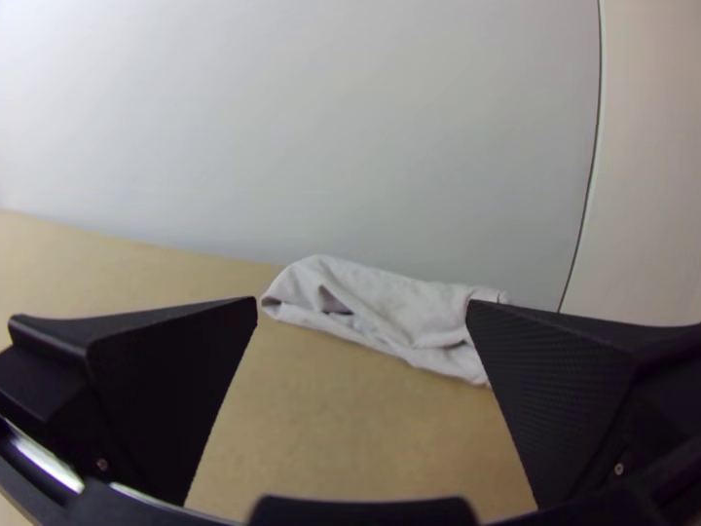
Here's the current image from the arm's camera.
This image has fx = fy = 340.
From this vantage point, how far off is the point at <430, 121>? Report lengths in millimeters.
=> 536 mm
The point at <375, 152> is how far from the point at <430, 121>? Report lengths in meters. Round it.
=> 0.11 m
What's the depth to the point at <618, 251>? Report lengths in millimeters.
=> 634 mm
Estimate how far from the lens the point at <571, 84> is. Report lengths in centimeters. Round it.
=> 51 cm
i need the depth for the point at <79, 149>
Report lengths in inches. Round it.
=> 20 in
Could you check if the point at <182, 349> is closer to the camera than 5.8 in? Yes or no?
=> yes
